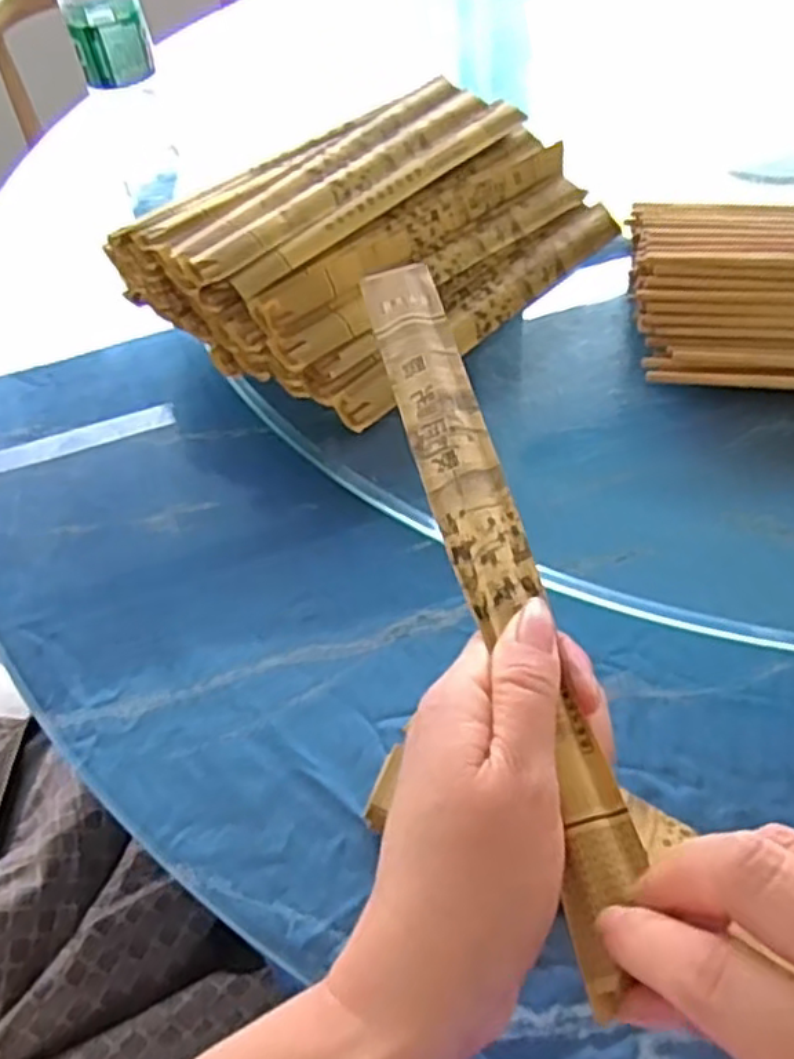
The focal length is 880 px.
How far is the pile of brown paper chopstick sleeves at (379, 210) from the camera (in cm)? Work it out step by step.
Endpoints: (203, 344), (526, 116)
Real size ~ 26.0 cm
Size in the image = sqrt((526 - 203)**2 + (344 - 116)**2) = 395 px
Depth = focal length * real size / size in the image = 880 * 26.0 / 395 = 57.9 cm
